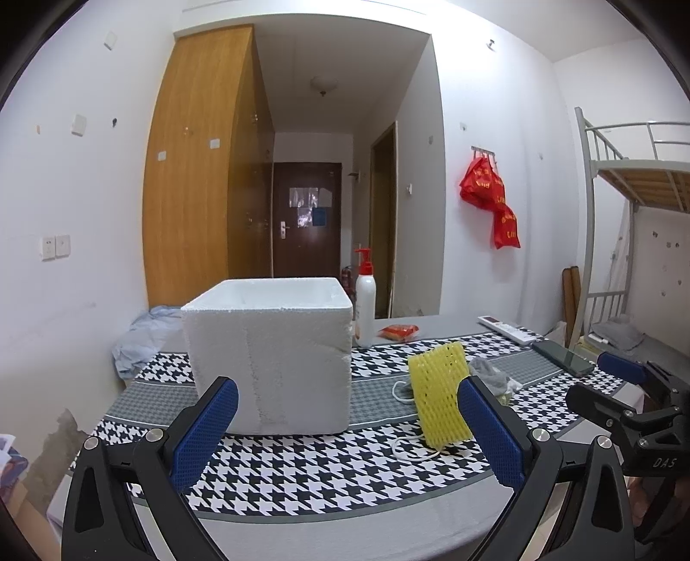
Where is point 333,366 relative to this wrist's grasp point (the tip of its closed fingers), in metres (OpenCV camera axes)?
(-0.013, 0.034, 0.137)

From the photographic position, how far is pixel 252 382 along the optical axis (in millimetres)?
258

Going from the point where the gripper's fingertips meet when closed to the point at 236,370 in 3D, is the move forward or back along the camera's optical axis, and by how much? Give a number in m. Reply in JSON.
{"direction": "forward", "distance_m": 0.122}

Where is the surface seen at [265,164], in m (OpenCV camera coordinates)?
(-0.974, -1.624, 2.774)

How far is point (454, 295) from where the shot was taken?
159.3 cm

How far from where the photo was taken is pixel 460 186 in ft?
4.515

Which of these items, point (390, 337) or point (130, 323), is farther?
point (130, 323)

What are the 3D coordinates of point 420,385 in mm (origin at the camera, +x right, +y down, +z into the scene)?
(84, 98, 287)

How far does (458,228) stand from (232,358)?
1.558 m

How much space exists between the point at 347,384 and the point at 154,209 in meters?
1.628

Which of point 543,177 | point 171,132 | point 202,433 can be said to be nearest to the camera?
point 202,433

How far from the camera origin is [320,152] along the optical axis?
11.838 ft

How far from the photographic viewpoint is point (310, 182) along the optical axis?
369.6cm

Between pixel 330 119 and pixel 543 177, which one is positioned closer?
pixel 543 177

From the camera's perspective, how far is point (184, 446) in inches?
2.46

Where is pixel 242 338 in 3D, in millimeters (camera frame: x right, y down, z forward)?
(-102, 38, 245)

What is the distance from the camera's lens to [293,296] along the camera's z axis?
15.74 inches

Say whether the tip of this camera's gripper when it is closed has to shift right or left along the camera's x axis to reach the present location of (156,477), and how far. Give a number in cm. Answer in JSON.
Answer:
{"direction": "left", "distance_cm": 5.1}

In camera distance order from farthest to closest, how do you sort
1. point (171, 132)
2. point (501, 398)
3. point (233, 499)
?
point (171, 132) > point (501, 398) > point (233, 499)

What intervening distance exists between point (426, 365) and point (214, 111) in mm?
1720

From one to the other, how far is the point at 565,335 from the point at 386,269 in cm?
206.6

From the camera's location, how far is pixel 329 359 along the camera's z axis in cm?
26.5

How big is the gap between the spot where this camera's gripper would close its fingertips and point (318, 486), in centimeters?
17.4

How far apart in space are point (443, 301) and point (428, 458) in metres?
1.450

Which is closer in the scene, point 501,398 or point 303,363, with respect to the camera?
point 303,363

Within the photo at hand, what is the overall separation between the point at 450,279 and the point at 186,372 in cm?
150.7

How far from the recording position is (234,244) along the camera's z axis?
1563 millimetres
